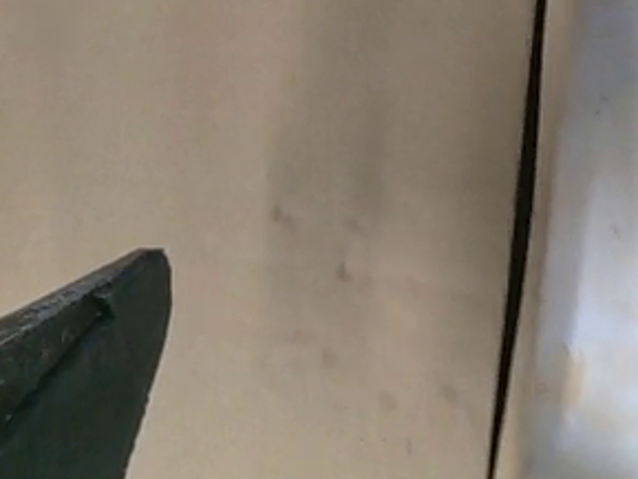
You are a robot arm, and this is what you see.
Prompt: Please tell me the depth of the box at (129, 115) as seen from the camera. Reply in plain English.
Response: Around 198 mm.

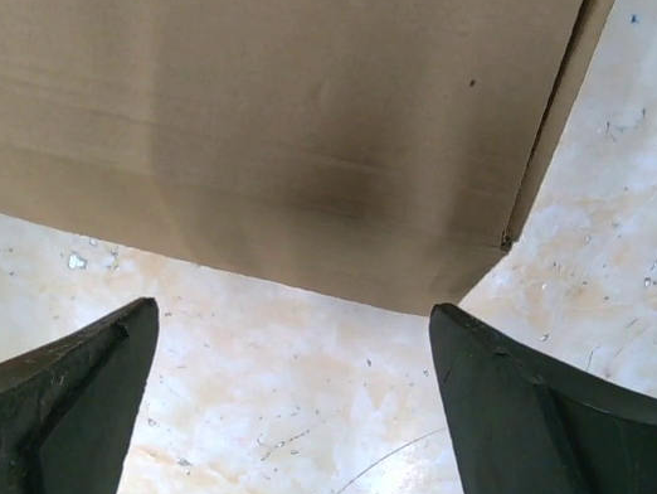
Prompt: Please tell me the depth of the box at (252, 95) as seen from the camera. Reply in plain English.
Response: Around 119 mm.

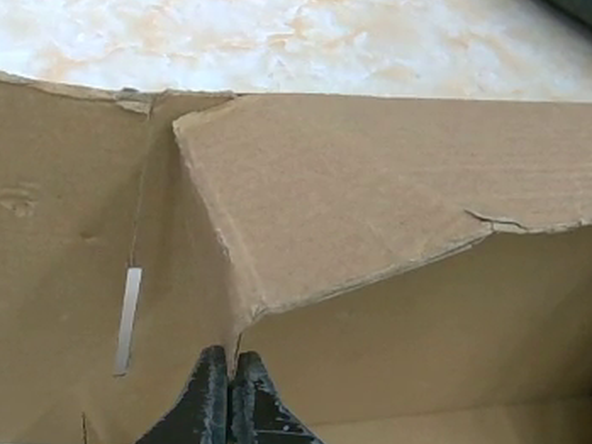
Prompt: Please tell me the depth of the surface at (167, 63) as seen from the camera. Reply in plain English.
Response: Around 409 mm.

